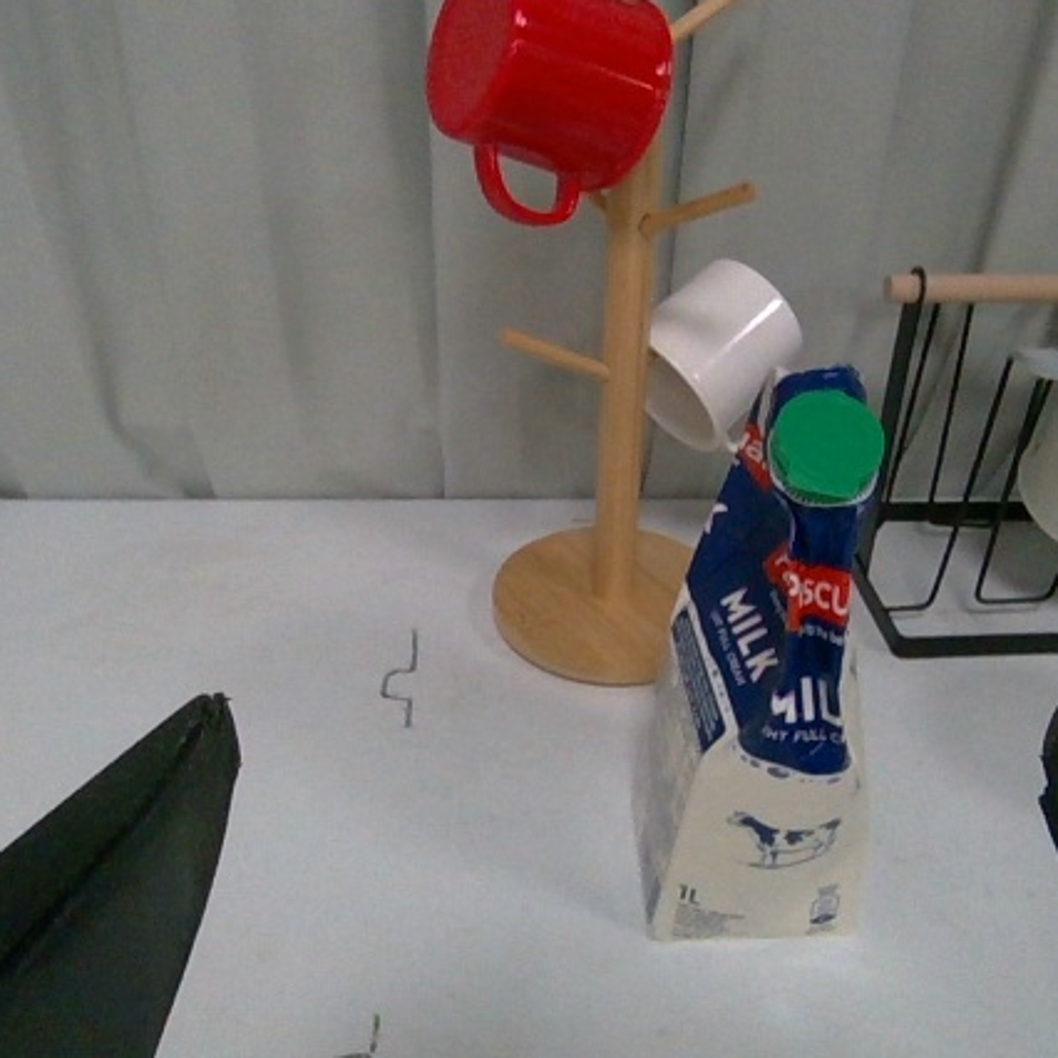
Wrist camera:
Prompt: If a sheet were pulled sideways across the picture so it covered the cup at (550, 70) before the green cap at (825, 443), which side would it come from, left or right?
Response: left

Prompt: Suppose wrapping paper unrolled sideways across the frame reached the green cap at (825, 443) first and the cup at (550, 70) second. Which edge, left or right, did it start at?
Response: right

Prompt: Which one would leave more free room on a small plate if set down on it, the green cap at (825, 443) or the cup at (550, 70)?
Response: the green cap

Prompt: After rotating the image 180 degrees, would the cup at (550, 70) be shown higher than the green cap at (825, 443)?
Response: no

Prompt: For a product photo, which of the cup at (550, 70) or the green cap at (825, 443) would fit in the smaller light tent?
Response: the green cap

